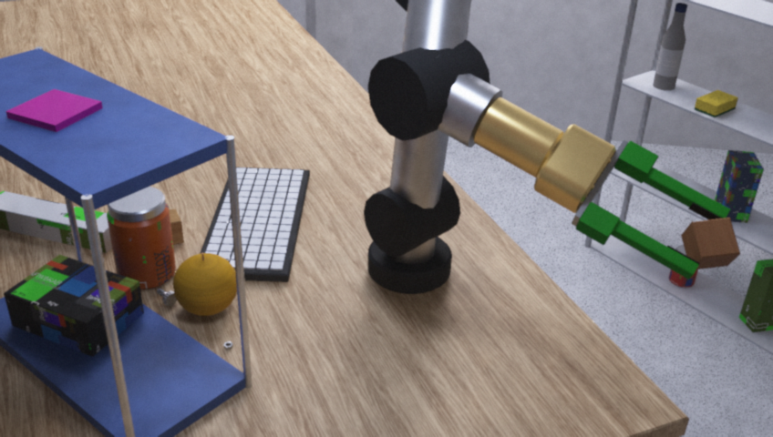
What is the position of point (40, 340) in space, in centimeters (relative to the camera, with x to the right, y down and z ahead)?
(-41.5, 14.6, 100.2)

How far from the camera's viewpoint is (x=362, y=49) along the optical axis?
321.4cm

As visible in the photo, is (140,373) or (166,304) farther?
(166,304)

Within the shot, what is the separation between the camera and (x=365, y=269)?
46.23 inches

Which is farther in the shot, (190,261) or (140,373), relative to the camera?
(190,261)

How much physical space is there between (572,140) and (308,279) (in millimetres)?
462

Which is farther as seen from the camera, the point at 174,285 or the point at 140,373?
the point at 174,285

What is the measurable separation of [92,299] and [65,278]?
0.061m

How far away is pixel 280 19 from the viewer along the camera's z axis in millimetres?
2072

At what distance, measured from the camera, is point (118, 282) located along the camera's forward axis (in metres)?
1.019

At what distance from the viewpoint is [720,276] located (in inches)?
98.84

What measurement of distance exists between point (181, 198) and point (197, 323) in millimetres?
320

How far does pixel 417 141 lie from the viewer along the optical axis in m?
1.022

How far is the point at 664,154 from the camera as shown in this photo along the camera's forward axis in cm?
319.0

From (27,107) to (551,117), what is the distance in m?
2.647

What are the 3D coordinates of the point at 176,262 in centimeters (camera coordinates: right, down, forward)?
(-29.5, 6.2, 117.3)

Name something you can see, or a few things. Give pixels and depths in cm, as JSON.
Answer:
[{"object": "jar", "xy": [142, 238], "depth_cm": 107.0}, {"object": "keyboard", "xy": [262, 221], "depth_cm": 124.0}]

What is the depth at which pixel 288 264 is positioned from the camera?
115.4 cm
